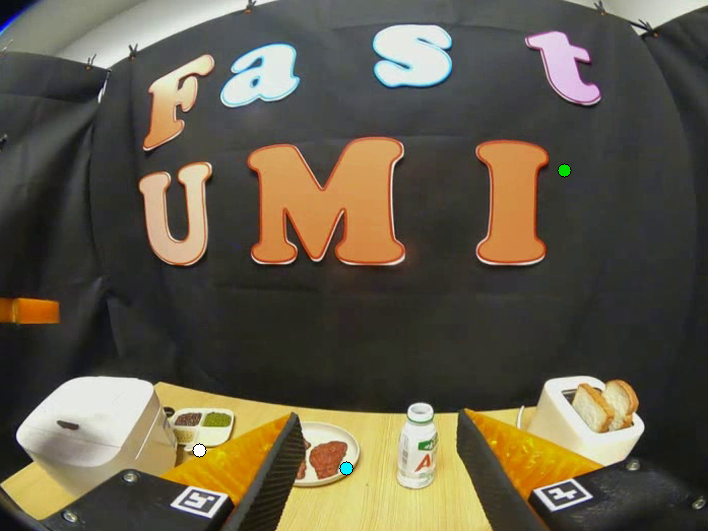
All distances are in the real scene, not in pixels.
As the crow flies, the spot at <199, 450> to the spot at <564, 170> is 106 cm.
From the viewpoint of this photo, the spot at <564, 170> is 60 cm away.
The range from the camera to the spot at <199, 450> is 53 cm.
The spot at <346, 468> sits 47 cm from the camera.
